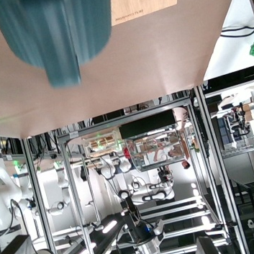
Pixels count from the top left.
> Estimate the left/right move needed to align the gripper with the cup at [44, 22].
left by 1.2 in
